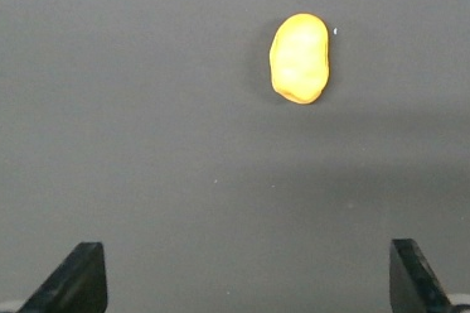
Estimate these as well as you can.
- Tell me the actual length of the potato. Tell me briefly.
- Maybe 9.4cm.
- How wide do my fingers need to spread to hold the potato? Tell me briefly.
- Around 6.4cm, I'd say.
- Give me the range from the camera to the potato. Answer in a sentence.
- The potato sits about 49.5cm away.
